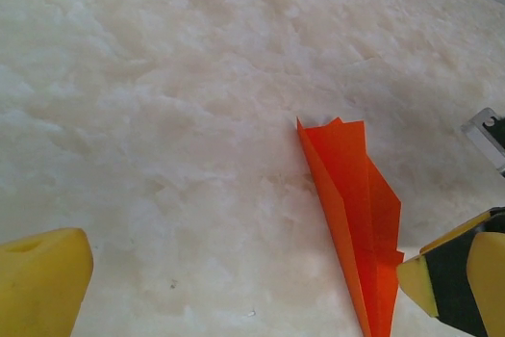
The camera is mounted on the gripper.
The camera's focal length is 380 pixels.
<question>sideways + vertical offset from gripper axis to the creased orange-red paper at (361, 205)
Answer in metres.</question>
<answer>Right 0.066 metres; down 0.129 metres</answer>
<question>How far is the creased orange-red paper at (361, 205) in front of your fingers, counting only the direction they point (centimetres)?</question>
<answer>17.2 centimetres</answer>
